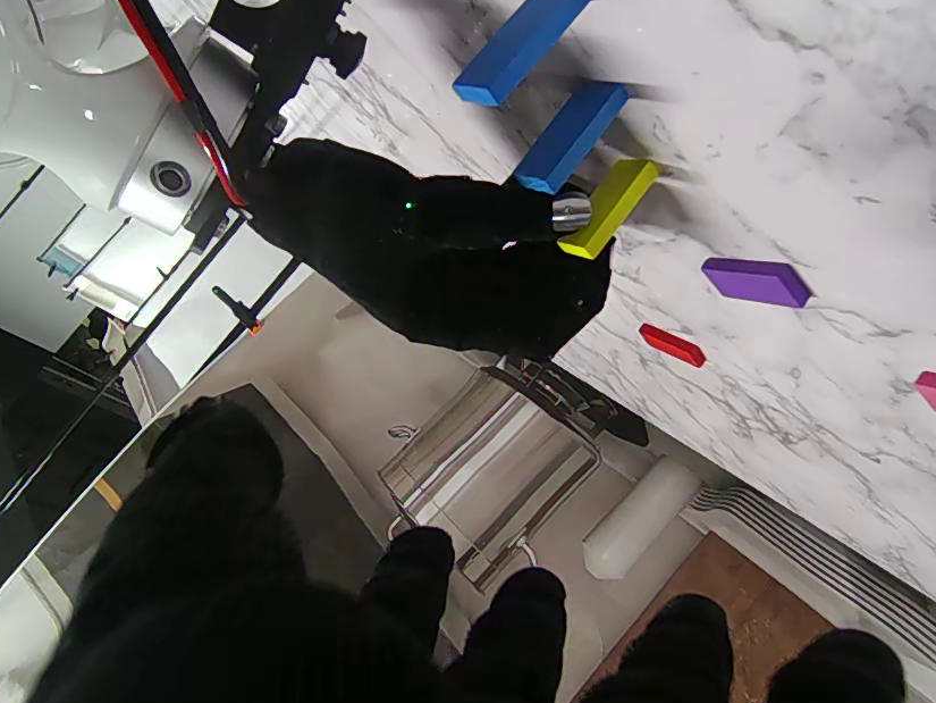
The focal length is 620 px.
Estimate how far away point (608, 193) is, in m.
0.246
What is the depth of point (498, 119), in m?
0.300
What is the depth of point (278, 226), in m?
0.243
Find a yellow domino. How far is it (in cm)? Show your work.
Position in the image: (609, 207)
Endpoints: (572, 255), (644, 159)
Span in pixels = √((644 - 572)² + (255 - 159)²) = 120 px
True span ≈ 4.6 cm
Depth = focal length · true span / span in pixels = 620 · 4.6 / 120 = 23.8 cm
